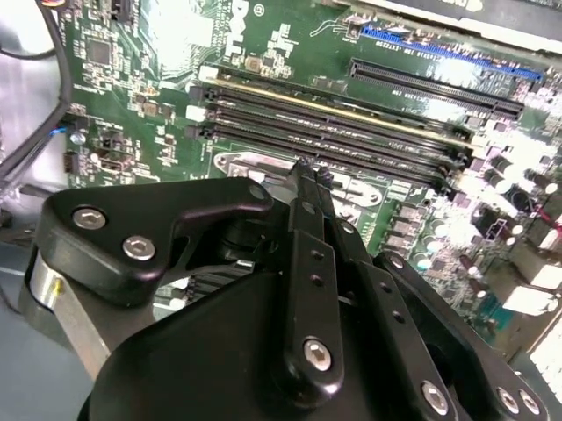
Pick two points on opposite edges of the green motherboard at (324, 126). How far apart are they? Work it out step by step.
Physical span ≈ 29.1 cm
Opposite edges: (61, 29), (556, 212)
Apparent span = √((556 - 61)² + (212 - 29)²) = 528 px
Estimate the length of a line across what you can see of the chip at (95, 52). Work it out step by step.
Physical span ≈ 1.3 cm
Opposite edges: (87, 52), (110, 52)
Apparent span = 110 - 87 = 23 px
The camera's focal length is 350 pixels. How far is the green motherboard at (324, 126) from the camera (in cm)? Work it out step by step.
Depth = focal length × physical span / apparent span = 350 × 29.1 / 528 = 19.3 cm
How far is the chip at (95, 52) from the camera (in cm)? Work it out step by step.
Depth = focal length × physical span / apparent span = 350 × 1.3 / 23 = 19.8 cm
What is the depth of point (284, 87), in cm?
18.5
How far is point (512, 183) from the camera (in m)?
0.201
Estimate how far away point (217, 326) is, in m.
0.068
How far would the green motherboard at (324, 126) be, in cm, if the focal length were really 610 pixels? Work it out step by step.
Depth = focal length × physical span / apparent span = 610 × 29.1 / 528 = 33.6 cm
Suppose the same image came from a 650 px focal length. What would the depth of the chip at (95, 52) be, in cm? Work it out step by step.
Depth = focal length × physical span / apparent span = 650 × 1.3 / 23 = 36.7 cm
